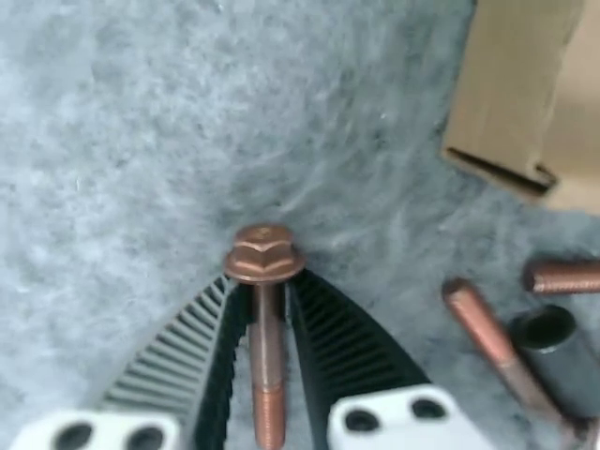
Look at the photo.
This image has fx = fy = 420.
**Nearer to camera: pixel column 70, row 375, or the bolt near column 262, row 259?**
The bolt near column 262, row 259.

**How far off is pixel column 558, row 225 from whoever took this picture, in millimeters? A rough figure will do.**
Approx. 121 mm.

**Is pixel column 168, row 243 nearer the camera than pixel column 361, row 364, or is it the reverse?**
Pixel column 361, row 364.

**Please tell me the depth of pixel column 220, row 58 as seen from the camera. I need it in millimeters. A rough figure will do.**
Approx. 100 mm.

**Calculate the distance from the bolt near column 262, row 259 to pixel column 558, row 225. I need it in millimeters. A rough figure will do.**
Approx. 85 mm.

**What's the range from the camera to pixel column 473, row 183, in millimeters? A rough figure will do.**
Approx. 114 mm.

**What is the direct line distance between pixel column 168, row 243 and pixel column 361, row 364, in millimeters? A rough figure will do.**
Approx. 60 mm.

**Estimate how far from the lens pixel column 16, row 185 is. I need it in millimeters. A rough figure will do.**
Approx. 108 mm.

